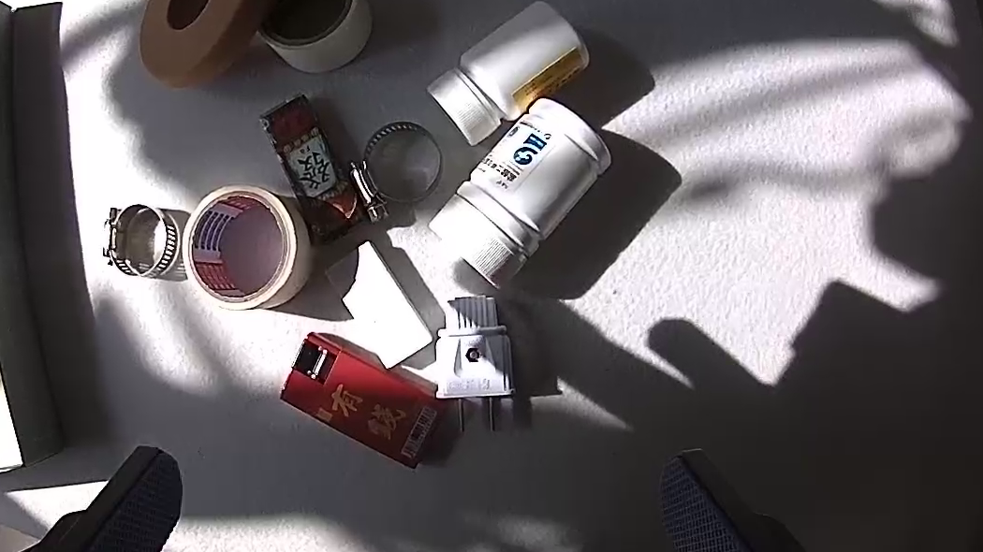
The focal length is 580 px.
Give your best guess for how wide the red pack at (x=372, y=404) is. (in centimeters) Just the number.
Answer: 3.3
